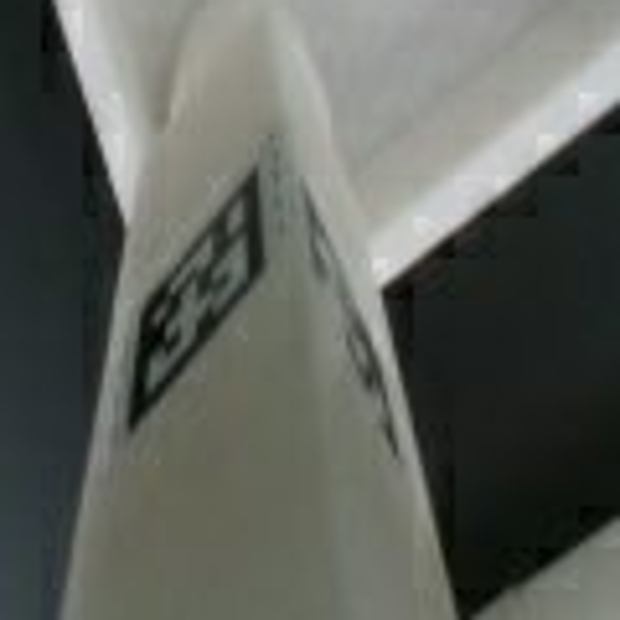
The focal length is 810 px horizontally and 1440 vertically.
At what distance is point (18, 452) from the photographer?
19.9 cm

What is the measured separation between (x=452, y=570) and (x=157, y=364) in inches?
5.48

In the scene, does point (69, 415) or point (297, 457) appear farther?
point (69, 415)

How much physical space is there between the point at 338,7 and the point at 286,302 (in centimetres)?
10.4

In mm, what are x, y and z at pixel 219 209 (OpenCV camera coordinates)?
(-13, -8, 115)

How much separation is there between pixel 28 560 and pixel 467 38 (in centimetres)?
13.0

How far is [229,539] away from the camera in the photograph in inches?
2.78

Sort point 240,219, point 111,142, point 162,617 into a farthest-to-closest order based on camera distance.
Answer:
1. point 111,142
2. point 240,219
3. point 162,617

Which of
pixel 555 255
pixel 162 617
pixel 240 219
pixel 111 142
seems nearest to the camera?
pixel 162 617

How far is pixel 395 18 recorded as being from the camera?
0.611 feet

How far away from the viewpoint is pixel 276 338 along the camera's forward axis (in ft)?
0.278

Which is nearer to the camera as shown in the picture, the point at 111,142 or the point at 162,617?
the point at 162,617

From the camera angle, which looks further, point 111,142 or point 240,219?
point 111,142

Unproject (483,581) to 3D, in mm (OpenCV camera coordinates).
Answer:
(46, 40, 224)

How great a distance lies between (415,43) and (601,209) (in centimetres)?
5.4

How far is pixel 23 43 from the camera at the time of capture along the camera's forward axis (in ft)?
0.582

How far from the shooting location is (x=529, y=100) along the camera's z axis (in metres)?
0.175

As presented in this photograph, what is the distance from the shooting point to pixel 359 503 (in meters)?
0.072

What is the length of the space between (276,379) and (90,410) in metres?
0.129

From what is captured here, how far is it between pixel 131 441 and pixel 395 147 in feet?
0.367

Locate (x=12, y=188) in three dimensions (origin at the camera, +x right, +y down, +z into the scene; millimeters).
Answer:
(-69, -16, 184)

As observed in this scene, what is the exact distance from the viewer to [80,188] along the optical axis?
18.6 cm

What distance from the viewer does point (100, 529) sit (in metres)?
0.086
